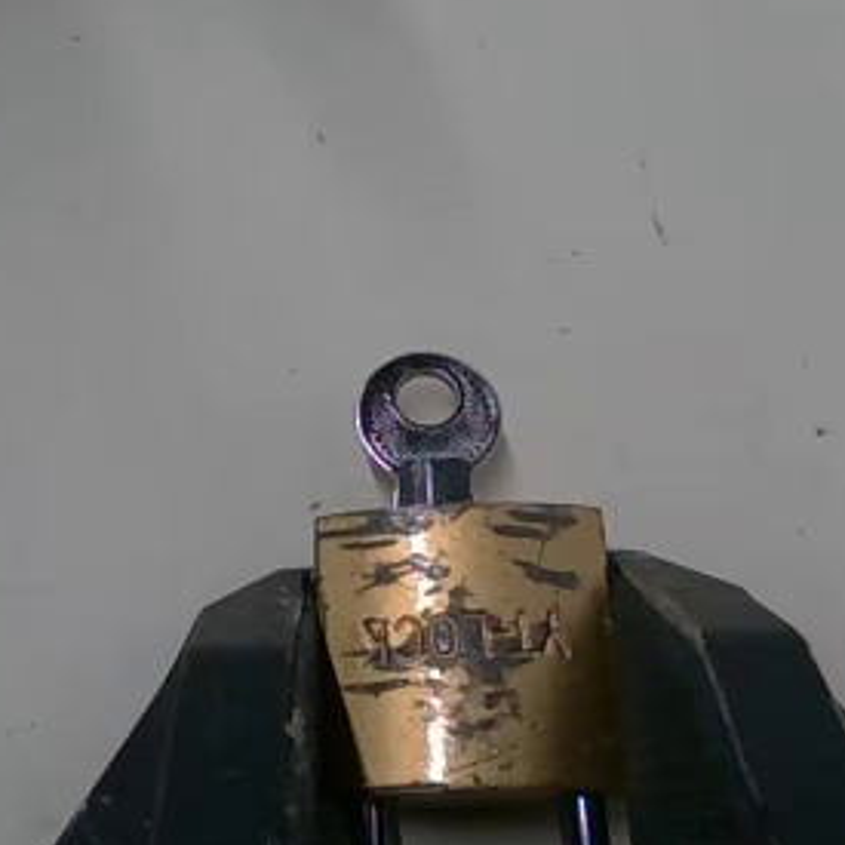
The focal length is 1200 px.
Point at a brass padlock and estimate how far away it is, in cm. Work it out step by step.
Pixel: (462, 606)
Endpoints: (345, 710), (612, 697)
Span in the image = √((612 − 345)² + (710 − 697)²) = 267 px
Real span ≈ 2.1 cm
Depth = focal length × real span ÷ span in the image = 1200 × 2.1 ÷ 267 = 9.4 cm
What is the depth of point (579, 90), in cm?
13.5
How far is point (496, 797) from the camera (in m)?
0.09
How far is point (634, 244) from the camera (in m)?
0.13
